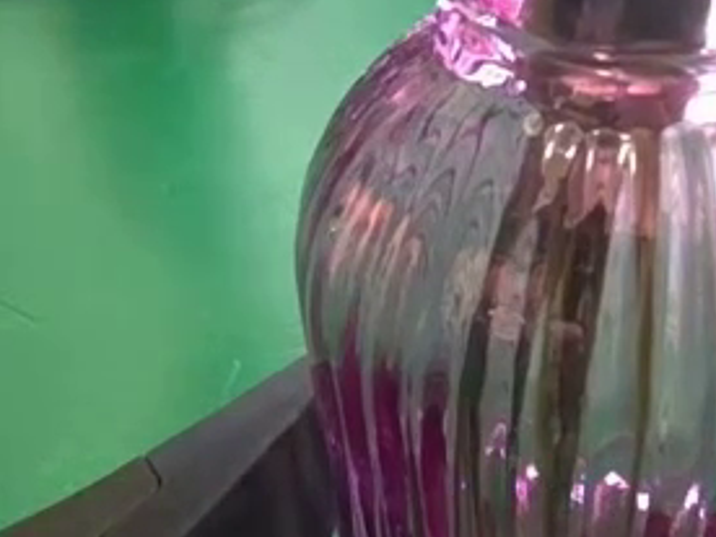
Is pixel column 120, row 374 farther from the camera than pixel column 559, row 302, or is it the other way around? Pixel column 120, row 374
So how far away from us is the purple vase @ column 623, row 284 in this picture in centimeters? 6.2cm
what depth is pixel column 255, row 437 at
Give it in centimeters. 8.3cm
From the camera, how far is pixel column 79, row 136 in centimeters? 30.3cm
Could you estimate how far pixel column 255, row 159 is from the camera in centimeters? 27.8cm
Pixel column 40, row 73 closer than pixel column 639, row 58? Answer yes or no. No
